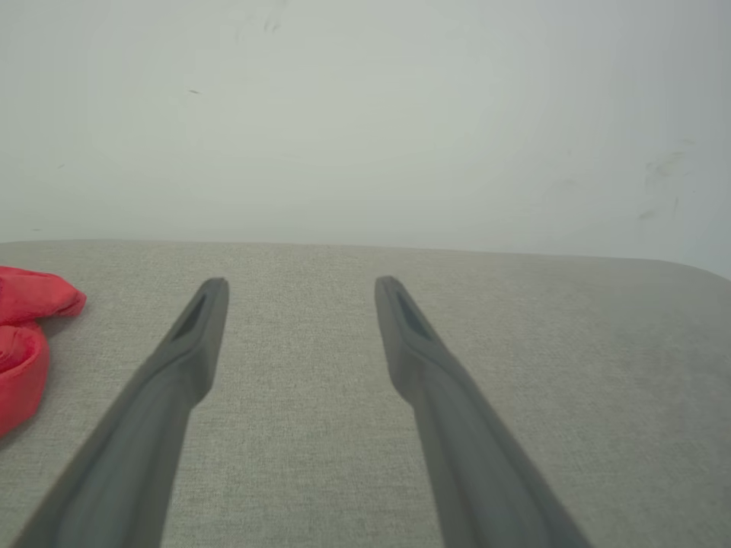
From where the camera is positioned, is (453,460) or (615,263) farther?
(615,263)

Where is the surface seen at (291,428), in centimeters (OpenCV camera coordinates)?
(-4.7, 9.8, 23.3)

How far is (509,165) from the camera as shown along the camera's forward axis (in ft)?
2.19

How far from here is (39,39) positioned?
417mm

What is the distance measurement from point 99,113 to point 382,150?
0.43m

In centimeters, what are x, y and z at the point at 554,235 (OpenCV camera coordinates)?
(36.0, -7.5, 76.5)

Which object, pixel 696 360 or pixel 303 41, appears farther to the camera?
pixel 303 41

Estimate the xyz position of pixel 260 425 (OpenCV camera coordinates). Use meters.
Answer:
(-0.066, 0.096, 0.231)

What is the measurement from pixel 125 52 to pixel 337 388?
1.719 ft

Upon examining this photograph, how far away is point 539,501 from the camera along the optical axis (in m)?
0.05

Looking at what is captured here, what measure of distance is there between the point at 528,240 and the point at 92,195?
776 millimetres

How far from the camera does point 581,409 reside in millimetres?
294

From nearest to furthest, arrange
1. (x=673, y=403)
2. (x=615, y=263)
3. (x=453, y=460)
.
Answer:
(x=453, y=460) < (x=673, y=403) < (x=615, y=263)

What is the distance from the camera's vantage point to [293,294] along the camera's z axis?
0.36 m

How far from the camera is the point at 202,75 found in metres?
0.49

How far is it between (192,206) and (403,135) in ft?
1.18

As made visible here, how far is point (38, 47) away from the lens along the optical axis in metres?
0.42

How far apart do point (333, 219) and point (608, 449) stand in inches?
19.00

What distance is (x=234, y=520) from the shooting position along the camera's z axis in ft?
0.61

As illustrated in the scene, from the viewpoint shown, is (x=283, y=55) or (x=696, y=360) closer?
(x=696, y=360)

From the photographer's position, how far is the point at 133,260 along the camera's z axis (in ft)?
1.24

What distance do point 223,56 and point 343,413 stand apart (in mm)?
494

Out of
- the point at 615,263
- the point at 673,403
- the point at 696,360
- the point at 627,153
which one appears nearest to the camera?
the point at 673,403
